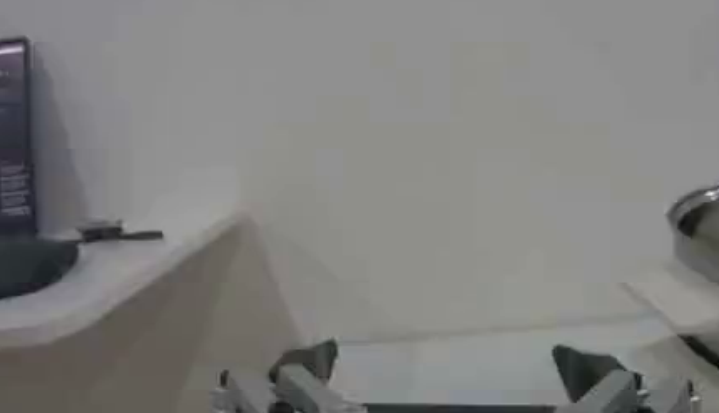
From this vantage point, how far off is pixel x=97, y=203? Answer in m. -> About 0.806 meters from the camera.
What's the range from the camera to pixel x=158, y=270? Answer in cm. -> About 55.1 centimeters.
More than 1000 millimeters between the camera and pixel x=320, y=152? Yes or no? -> No
